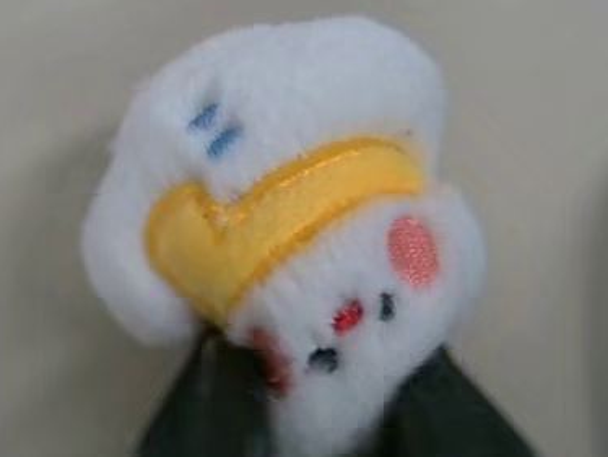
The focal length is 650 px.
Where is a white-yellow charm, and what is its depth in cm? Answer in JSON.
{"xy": [277, 192], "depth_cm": 7.7}
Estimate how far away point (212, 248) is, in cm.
7.8
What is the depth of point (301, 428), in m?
0.073
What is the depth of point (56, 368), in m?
0.097
